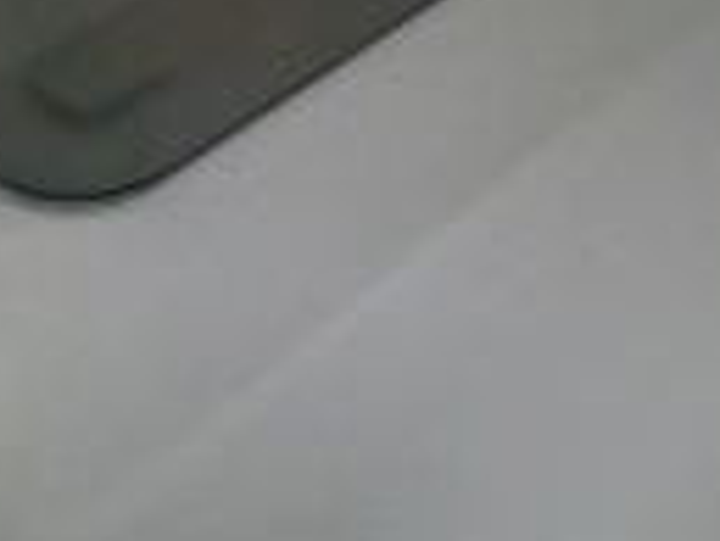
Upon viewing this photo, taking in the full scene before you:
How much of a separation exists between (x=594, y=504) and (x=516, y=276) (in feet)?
0.144

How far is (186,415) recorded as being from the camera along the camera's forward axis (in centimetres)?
17.5

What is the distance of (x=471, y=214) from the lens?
20.8 centimetres

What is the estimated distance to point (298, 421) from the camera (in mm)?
176

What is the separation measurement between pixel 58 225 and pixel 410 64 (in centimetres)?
7.7

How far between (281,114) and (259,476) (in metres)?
0.079

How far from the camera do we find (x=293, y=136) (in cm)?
21.9

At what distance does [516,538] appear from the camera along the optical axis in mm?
165

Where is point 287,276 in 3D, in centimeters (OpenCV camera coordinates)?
(-1.2, 0.1, 19.6)

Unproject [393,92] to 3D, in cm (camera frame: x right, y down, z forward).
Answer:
(0.6, -3.3, 23.0)

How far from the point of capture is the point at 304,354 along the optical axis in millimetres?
184

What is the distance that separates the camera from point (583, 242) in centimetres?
20.6

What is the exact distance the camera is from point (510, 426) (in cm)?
17.8

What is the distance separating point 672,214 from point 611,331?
0.031m

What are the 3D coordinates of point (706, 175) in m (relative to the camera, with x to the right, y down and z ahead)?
(0.061, -0.016, 0.221)

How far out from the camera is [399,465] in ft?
0.564

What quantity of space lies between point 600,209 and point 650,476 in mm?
55
